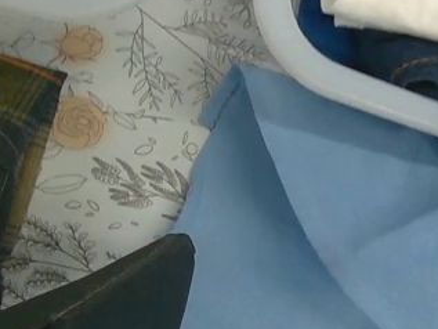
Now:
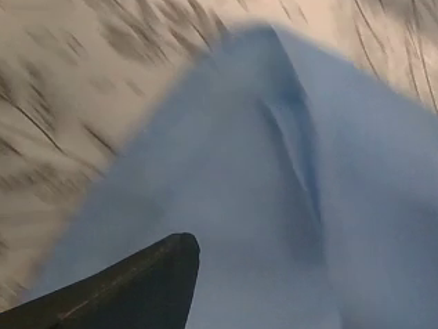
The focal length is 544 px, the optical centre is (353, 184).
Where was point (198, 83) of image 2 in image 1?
[173, 213]
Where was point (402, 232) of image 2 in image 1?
[316, 277]
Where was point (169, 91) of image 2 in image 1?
[156, 222]
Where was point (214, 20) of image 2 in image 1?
[176, 173]
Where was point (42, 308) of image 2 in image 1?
on the gripper
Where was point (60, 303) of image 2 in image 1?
on the gripper
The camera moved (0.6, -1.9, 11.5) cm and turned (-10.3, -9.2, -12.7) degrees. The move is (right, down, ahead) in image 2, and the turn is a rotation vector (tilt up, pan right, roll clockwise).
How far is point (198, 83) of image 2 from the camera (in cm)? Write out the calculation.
Match in image 1: (173, 213)
Lens distortion: small
Corrected for the turn = (173, 213) rotated by (10.3, 9.2, 12.7) degrees = (273, 86)
Shift in x = 273 - 198 = 75 px
Pixels from centre = 273 - 353 = -80 px
Depth = (focal length * move right - pixels from centre * move ahead) / shift = (544 * 0.6 - (-80) * 11.5) / 75 = (326.4 - (-920)) / 75 = 1246.4 / 75 = 16.6 cm
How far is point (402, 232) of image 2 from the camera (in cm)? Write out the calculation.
Match in image 1: (316, 277)
Lens distortion: small
Corrected for the turn = (316, 277) rotated by (10.3, 9.2, 12.7) degrees = (394, 178)
Shift in y = 178 - 232 = -54 px
Pixels from centre = 178 - 184 = -6 px
Depth = (focal length * move down - pixels from centre * move ahead) / shift = (544 * (-1.9) - (-6) * 11.5) / (-54) = (-1033.6 - (-69)) / (-54) = -964.6 / (-54) = 17.9 cm
